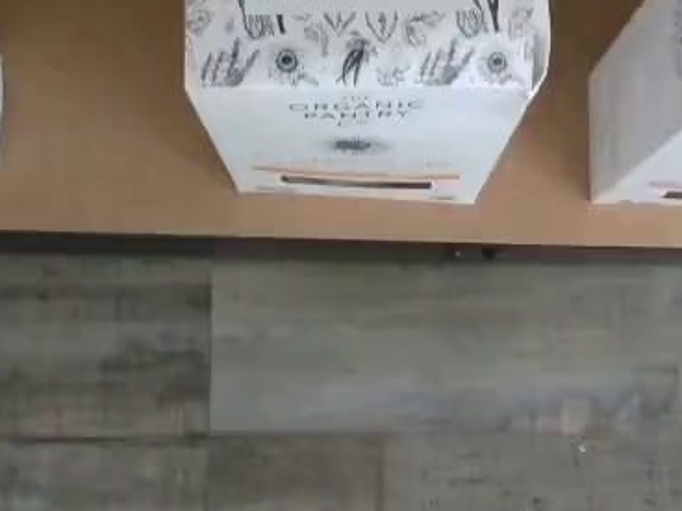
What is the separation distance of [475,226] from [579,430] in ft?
0.450

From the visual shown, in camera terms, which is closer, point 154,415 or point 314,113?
point 314,113

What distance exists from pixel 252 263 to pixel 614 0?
0.776ft

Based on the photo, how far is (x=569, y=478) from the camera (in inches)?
23.96

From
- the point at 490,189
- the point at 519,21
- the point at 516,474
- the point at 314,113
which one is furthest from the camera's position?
the point at 516,474

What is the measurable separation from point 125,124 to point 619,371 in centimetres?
29.8

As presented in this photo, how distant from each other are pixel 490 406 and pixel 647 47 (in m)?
0.238

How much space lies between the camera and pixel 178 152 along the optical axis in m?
0.565

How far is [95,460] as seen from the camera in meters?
0.615

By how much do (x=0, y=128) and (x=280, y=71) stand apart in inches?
9.40

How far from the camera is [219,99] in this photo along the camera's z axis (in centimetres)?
39.5

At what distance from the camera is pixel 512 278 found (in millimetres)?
628

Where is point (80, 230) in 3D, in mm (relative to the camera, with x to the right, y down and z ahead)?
(-131, -13, 563)

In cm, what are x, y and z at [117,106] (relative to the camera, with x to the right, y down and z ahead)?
(-11.3, -7.5, 56.9)

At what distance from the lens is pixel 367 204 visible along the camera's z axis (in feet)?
1.842

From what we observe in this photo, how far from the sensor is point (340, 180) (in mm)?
518

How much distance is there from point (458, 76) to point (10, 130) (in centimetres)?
27.8

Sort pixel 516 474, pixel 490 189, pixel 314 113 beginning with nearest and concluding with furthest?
pixel 314 113, pixel 490 189, pixel 516 474

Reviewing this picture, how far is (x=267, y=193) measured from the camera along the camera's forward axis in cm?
56.2

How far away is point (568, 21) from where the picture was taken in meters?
0.572

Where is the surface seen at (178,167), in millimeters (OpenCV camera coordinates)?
(-82, -44, 565)

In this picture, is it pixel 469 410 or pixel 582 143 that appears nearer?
pixel 582 143

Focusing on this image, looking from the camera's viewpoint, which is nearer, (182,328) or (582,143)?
(582,143)
